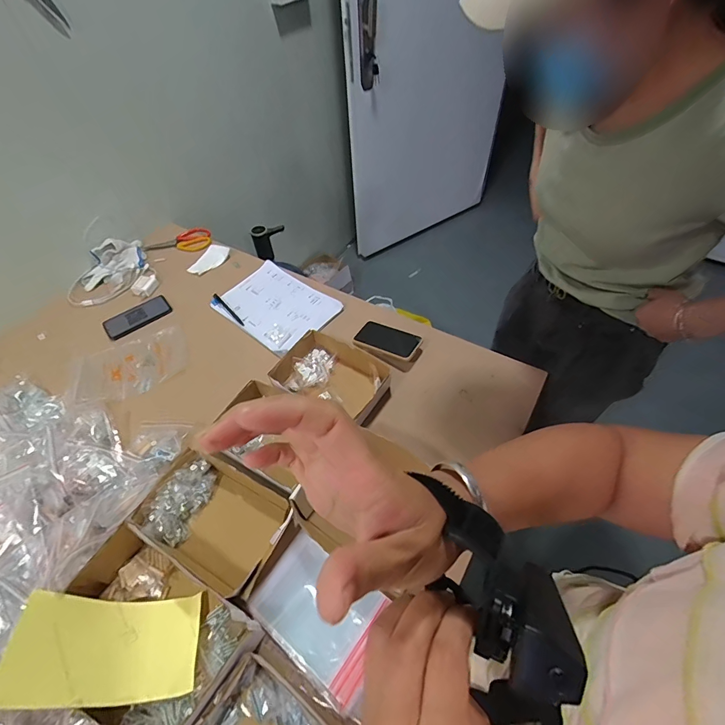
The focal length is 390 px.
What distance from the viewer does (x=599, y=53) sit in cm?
49.4

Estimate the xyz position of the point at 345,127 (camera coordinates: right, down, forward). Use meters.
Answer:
(-0.069, -0.934, 1.538)

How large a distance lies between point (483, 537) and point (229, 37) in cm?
162.9

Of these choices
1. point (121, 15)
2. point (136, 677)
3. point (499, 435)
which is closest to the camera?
point (136, 677)

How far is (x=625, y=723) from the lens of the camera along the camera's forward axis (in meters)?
0.21

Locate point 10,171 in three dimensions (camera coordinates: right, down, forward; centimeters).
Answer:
(-81.2, -43.9, 89.2)

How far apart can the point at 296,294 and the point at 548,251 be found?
599 millimetres

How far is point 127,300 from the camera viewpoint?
40.18 inches

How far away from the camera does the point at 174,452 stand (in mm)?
766

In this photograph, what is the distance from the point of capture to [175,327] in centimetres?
96.6

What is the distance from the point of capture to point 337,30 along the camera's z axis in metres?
1.28

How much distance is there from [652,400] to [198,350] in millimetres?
1023

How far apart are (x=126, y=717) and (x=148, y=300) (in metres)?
0.85

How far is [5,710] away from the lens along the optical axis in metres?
0.45

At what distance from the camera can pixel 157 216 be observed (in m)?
1.18

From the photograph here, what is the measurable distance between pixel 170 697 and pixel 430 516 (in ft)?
1.91

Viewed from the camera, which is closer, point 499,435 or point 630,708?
point 630,708

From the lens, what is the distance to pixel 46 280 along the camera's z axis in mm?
1017

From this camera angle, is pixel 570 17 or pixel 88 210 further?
pixel 88 210

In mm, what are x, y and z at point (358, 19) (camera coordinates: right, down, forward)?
(-14, -1105, 1247)

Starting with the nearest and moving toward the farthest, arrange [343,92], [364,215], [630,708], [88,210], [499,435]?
[630,708] → [499,435] → [88,210] → [343,92] → [364,215]

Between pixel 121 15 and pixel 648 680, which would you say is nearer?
pixel 648 680

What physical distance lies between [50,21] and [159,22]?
20.02 inches
